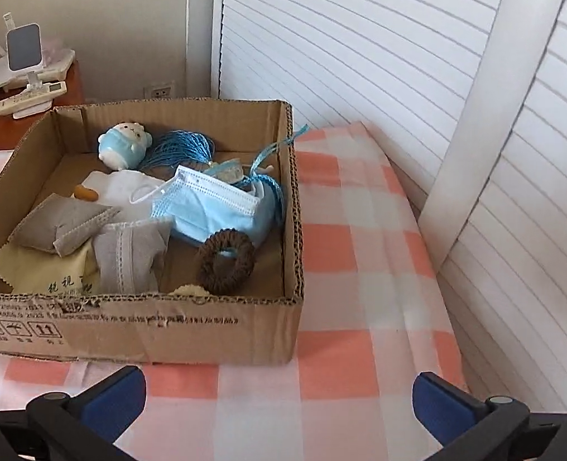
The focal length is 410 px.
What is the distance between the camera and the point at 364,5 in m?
0.458

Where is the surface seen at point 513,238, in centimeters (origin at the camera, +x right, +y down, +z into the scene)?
(19.5, 0.2, 31.6)

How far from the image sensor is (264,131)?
42.5 centimetres

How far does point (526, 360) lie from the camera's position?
0.321 metres

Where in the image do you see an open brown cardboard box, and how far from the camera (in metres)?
[161,326], 0.233 metres

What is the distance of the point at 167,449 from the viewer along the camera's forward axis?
0.760 feet

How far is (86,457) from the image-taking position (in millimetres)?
59

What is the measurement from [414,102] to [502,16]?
17.9 centimetres

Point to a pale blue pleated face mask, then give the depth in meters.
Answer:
[214,206], 0.318 meters

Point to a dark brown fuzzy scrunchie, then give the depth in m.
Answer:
(226, 260), 0.297 m

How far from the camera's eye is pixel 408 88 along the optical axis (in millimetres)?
440

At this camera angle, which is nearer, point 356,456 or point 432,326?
point 356,456

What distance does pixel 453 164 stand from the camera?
35.6 centimetres

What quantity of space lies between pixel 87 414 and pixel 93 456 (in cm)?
3.2

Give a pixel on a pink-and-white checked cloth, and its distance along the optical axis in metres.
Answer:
(351, 257), 0.359 metres

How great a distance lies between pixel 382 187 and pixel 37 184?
0.358 m

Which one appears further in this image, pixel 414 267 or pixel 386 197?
pixel 386 197

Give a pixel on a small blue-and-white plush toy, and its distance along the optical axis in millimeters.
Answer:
[123, 146], 370 millimeters

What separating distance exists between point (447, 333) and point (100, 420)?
28.9cm

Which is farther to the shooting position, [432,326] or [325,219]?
[325,219]

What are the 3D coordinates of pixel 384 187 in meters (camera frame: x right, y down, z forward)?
(0.108, -0.047, 0.439)

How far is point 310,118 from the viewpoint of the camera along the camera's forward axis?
652 mm
